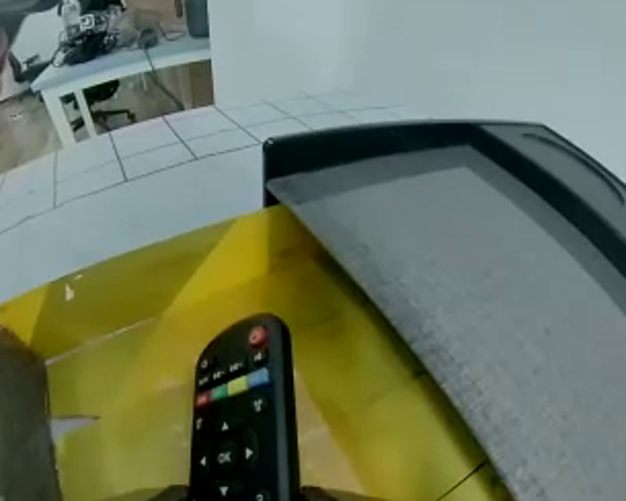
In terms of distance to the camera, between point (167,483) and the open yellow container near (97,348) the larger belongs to the open yellow container near (97,348).
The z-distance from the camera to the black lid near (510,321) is 10.9cm.
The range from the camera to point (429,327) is 9.8cm.
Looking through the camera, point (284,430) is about 9.0cm away.
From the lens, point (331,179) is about 15.6cm away.
